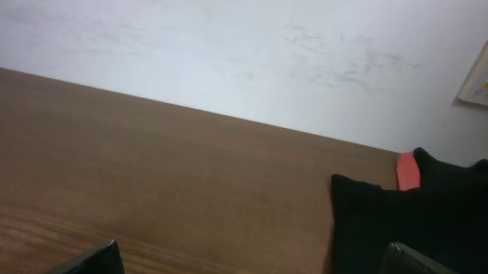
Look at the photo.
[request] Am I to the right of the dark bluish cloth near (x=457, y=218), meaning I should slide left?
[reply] No.
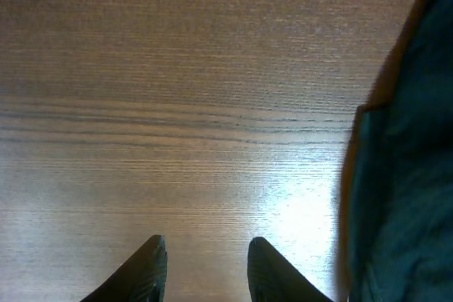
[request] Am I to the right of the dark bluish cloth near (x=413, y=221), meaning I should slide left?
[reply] No.
